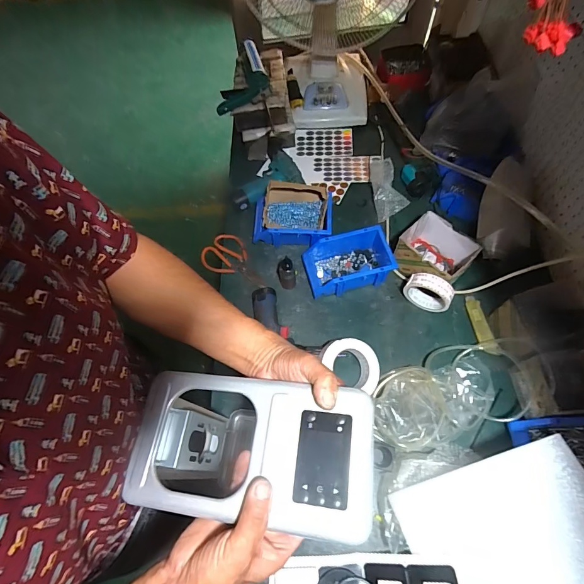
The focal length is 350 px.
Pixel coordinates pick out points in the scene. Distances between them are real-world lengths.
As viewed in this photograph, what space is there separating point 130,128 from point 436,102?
179.9cm

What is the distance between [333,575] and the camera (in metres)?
0.57

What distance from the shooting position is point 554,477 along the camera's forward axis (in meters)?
0.49

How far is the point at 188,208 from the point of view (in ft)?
6.05

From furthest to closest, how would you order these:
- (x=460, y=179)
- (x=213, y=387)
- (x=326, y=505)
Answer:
(x=460, y=179)
(x=213, y=387)
(x=326, y=505)

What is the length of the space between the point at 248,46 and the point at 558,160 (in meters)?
0.82

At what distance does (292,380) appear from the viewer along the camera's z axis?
0.39 metres

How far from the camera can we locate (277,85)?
0.96 meters

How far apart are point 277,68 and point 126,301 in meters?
0.87

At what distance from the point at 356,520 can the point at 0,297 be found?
12.90 inches

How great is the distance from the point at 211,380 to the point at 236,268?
0.47 meters

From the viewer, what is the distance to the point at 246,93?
2.987 ft

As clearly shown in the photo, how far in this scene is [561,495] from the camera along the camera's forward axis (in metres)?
0.49

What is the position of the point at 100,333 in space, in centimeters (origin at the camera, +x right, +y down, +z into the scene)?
(-16.6, 3.6, 30.7)

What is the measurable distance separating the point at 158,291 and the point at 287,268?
365mm

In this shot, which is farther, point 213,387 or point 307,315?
point 307,315

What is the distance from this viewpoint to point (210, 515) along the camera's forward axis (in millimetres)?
345

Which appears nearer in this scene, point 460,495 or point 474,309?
point 460,495

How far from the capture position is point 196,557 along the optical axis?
1.026ft

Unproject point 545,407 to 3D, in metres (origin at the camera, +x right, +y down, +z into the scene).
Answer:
(0.429, 0.195, 0.599)

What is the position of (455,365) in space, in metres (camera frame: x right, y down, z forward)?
(0.326, 0.148, 0.707)

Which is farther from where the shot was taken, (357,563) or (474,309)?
(474,309)

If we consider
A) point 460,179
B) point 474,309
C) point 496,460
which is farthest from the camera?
point 460,179
